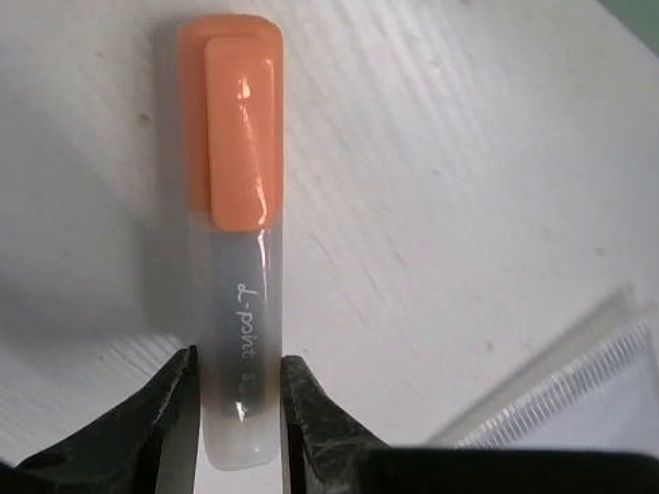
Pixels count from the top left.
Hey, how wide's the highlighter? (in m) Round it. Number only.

0.02

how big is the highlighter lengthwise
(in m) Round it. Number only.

0.11

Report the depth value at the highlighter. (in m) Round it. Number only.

0.11

